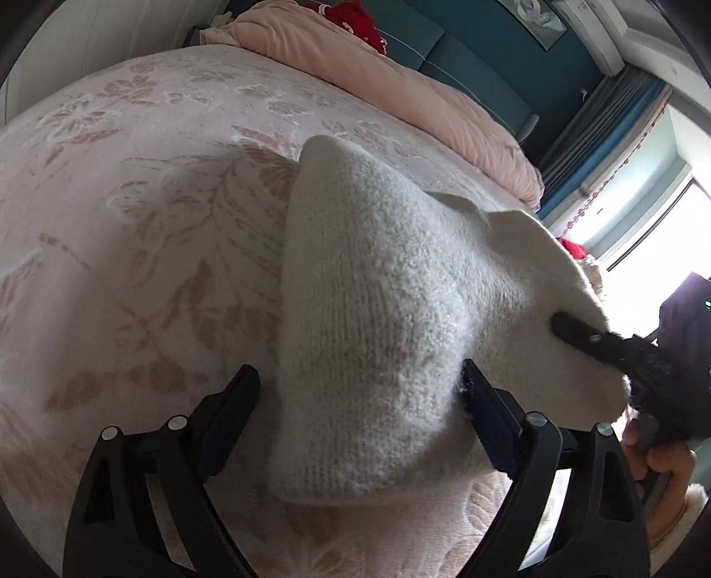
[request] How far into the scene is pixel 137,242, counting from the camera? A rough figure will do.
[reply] Around 11 cm
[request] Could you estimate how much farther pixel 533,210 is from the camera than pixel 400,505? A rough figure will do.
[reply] Around 128 cm
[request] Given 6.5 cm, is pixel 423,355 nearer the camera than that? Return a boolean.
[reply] False
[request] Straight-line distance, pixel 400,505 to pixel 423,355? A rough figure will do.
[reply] Around 8 cm
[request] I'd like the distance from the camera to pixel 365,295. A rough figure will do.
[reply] Around 10 cm
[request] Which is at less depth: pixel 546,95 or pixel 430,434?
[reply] Pixel 430,434
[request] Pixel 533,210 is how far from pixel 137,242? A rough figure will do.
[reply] Around 183 cm
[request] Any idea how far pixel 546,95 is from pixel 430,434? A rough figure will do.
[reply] Around 250 cm
